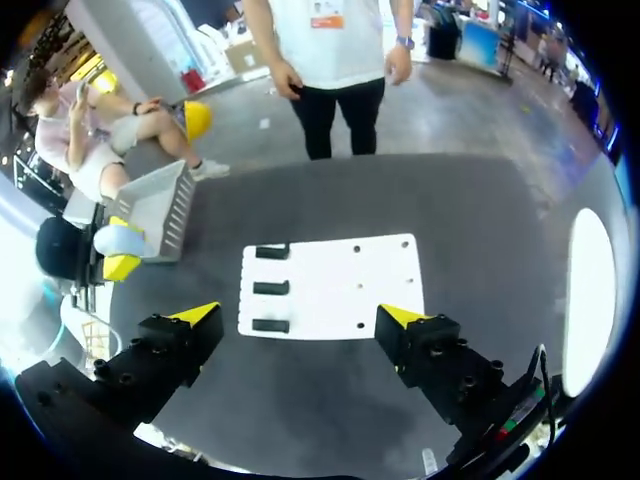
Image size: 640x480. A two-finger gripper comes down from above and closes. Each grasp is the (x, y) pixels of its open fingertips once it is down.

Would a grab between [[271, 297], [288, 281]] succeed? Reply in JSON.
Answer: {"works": false, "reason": "too_narrow"}

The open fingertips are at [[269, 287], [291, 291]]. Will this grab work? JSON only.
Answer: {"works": false, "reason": "finger_hits_object"}

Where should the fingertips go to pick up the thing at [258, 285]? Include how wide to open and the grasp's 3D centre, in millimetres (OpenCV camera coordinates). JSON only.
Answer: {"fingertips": [[275, 277], [275, 301]], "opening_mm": 40, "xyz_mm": [-51, 92, 332]}

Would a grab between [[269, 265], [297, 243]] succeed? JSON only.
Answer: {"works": false, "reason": "slips"}

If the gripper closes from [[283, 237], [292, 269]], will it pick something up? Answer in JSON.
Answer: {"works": true}

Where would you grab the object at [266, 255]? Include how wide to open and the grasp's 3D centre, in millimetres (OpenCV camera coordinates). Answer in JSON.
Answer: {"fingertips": [[275, 267], [276, 243]], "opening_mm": 42, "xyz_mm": [-52, 37, 354]}

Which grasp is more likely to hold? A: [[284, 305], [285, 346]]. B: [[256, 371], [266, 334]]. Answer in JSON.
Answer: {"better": "A", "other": "finger_hits_object"}

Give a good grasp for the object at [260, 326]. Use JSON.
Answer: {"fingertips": [[273, 337], [274, 313]]}

